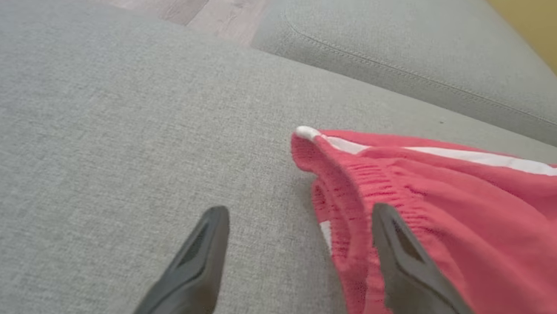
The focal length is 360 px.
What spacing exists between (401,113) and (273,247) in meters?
0.191

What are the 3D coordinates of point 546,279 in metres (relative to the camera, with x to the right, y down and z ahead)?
(0.105, 0.048, 0.130)

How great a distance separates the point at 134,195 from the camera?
6.64 inches

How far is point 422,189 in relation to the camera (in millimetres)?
137

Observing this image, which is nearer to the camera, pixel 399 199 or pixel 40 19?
pixel 399 199

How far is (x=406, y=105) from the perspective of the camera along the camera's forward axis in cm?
32.0

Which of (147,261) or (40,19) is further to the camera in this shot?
(40,19)

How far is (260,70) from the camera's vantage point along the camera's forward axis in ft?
0.989

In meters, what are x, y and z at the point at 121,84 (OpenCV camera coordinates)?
(-0.098, -0.045, 0.236)

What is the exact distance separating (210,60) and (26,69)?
0.402 feet

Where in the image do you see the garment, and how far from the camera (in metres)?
(527, 258), 0.131 metres

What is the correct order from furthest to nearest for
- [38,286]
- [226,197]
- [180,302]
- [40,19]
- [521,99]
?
[521,99] > [40,19] > [226,197] > [38,286] > [180,302]

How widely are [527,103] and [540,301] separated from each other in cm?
49.0

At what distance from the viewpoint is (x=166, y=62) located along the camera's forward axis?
10.69 inches

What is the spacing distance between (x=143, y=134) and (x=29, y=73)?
3.49 inches

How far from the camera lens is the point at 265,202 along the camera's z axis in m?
0.183

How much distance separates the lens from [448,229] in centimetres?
12.4

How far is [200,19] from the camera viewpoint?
123.2 centimetres
